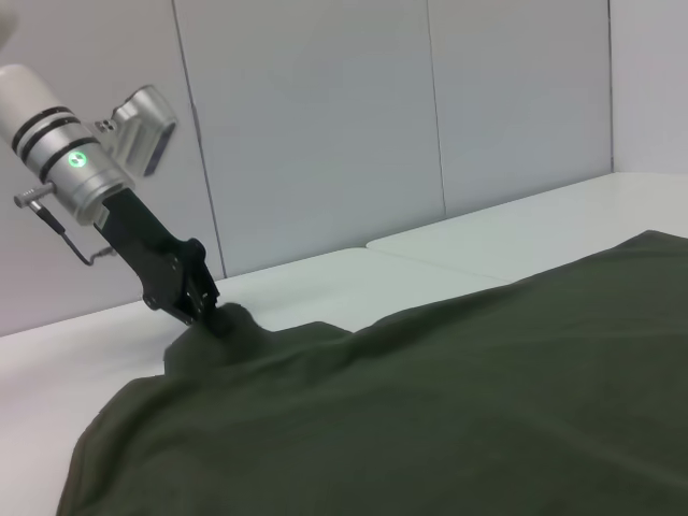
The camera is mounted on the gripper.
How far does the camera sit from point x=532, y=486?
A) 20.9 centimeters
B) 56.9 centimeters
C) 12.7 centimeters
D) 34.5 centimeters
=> D) 34.5 centimeters
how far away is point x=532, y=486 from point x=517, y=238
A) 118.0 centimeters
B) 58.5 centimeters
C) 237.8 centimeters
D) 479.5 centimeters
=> B) 58.5 centimeters
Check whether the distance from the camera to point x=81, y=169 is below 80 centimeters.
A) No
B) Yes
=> B) Yes
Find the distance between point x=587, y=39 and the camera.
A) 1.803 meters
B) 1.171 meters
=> B) 1.171 meters
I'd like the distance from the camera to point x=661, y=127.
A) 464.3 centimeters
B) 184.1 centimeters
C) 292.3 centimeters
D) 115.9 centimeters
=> D) 115.9 centimeters
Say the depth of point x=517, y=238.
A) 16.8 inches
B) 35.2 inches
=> B) 35.2 inches
